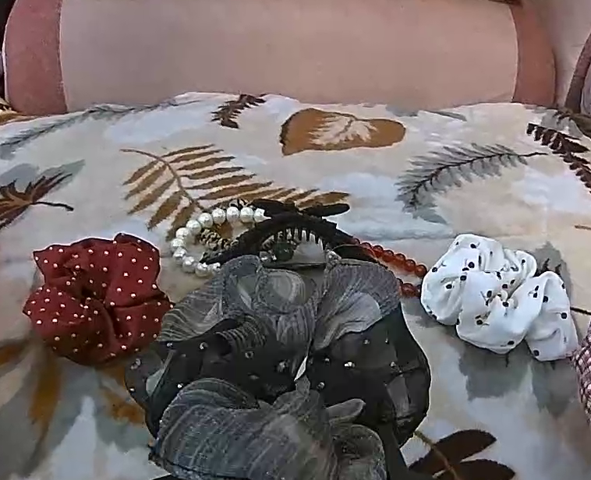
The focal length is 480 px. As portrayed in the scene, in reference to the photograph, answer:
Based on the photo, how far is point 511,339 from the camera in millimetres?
218

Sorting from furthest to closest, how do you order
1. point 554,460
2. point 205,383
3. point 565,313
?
point 565,313
point 554,460
point 205,383

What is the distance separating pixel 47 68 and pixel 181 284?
444 mm

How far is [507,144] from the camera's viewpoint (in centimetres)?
49.9

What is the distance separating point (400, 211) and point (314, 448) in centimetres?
27.3

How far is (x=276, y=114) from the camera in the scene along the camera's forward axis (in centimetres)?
50.2

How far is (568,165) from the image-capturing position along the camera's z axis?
46.6cm

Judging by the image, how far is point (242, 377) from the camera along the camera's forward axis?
0.355 feet

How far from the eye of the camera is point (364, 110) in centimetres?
55.2

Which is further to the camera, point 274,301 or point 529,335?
point 529,335

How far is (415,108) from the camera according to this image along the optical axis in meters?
0.622

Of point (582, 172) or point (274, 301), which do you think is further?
point (582, 172)

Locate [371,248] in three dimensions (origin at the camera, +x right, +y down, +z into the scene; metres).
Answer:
(0.048, 0.005, 0.302)

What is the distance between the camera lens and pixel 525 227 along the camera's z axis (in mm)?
345

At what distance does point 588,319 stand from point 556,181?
0.209m

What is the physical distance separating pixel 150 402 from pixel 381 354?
65mm

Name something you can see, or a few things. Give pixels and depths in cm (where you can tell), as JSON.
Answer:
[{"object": "white dotted scrunchie", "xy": [501, 291], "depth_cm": 23.2}, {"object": "leaf-print blanket", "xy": [493, 167], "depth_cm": 43.3}, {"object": "red dotted scrunchie", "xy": [100, 299], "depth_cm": 20.8}, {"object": "pearl bracelet", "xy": [213, 229]}]

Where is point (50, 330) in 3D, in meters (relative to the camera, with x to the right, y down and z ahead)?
(-0.106, 0.036, 0.185)
